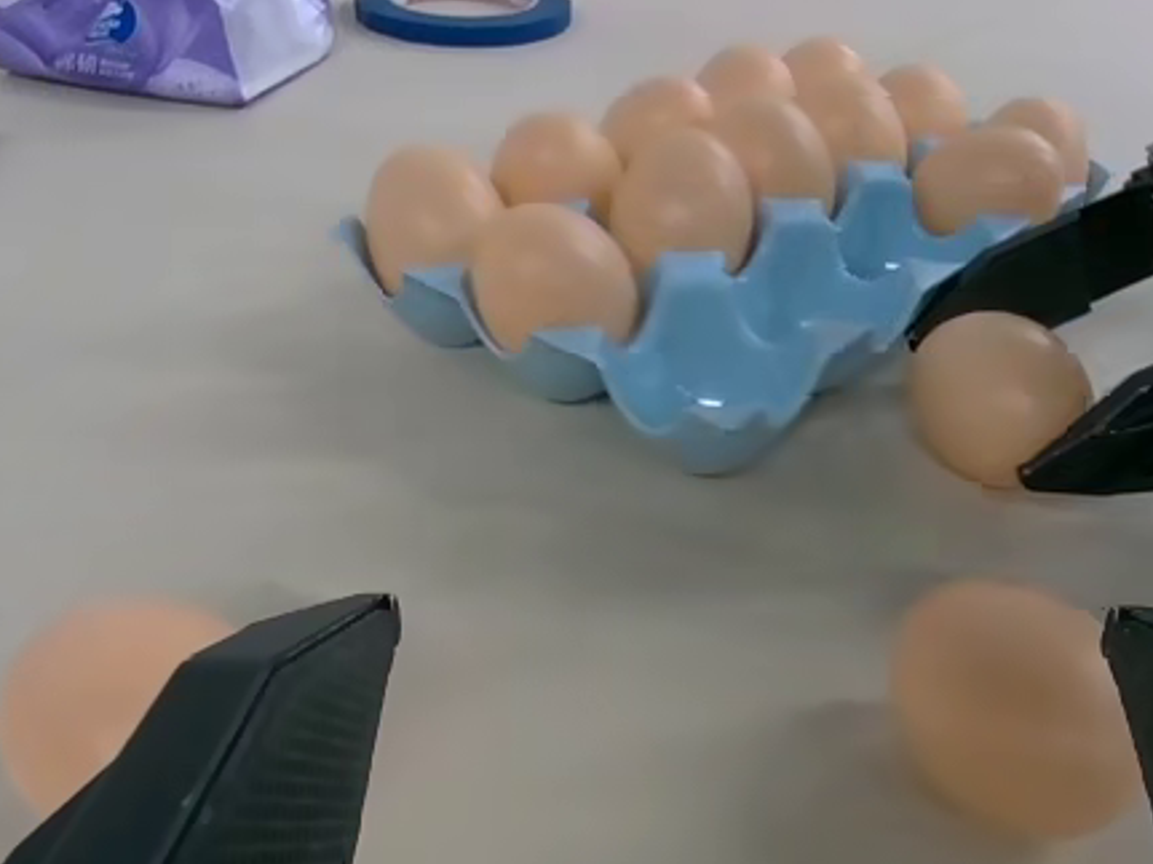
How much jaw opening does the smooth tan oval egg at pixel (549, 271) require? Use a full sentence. Width-wise, the smooth tan oval egg at pixel (549, 271) comes in at 0.038 metres.
